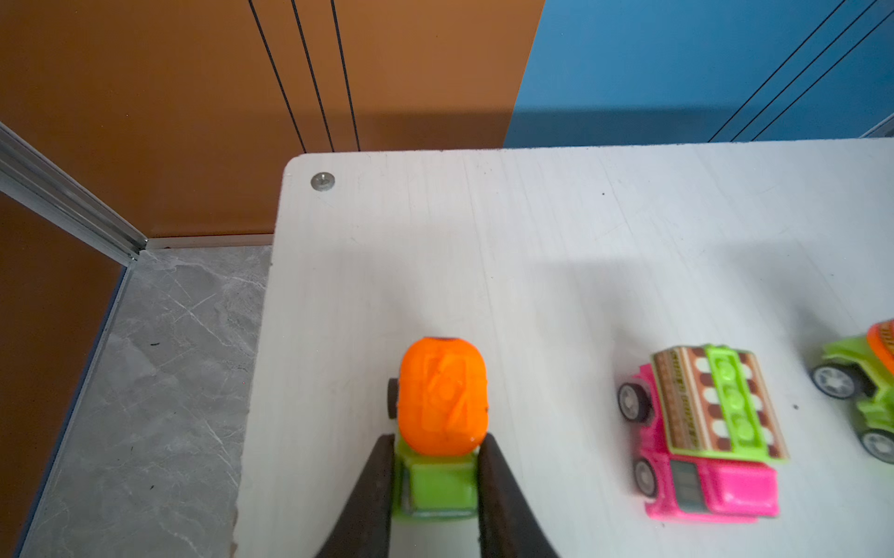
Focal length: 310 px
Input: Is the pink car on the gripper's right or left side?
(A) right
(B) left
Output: A
